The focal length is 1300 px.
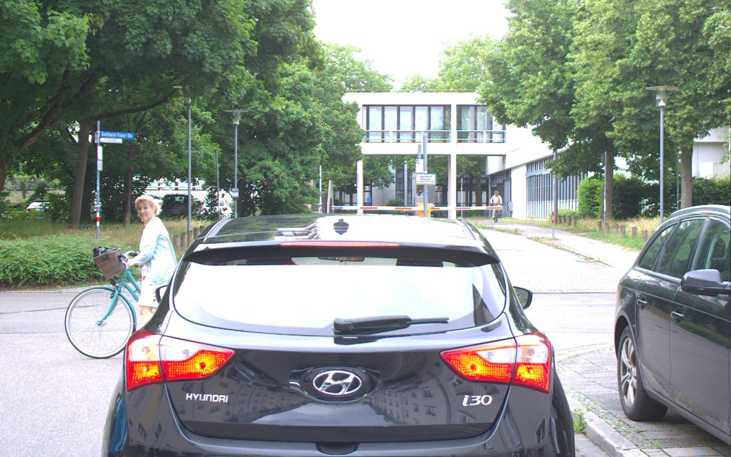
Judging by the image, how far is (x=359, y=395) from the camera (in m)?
4.44

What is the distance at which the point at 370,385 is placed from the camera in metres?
4.44

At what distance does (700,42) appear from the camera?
4207 cm

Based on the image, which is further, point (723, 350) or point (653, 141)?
point (653, 141)

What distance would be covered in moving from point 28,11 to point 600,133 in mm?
28821

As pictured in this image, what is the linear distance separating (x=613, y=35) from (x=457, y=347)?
129 feet

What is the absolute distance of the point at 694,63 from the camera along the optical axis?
42.0 m

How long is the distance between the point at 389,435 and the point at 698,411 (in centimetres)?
339

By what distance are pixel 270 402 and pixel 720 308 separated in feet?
11.3

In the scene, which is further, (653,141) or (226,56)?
(653,141)

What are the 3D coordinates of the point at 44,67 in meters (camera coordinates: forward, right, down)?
(27.06, -6.60, -3.22)

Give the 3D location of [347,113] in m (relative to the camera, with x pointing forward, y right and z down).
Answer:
(64.05, -0.79, -5.37)

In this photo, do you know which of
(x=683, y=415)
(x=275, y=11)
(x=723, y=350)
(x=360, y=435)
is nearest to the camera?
(x=360, y=435)

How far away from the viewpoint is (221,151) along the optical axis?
49704 mm

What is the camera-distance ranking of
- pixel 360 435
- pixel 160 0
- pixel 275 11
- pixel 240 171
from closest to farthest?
pixel 360 435, pixel 160 0, pixel 275 11, pixel 240 171

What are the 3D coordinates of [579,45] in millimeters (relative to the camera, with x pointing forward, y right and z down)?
(48495, 8032, -6564)

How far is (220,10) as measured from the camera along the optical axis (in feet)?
102

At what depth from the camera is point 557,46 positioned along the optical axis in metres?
48.6

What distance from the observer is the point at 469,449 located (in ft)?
14.7

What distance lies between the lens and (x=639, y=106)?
42.2 metres

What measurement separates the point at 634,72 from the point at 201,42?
17760mm

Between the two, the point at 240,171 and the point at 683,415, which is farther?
the point at 240,171

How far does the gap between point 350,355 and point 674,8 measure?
39304mm
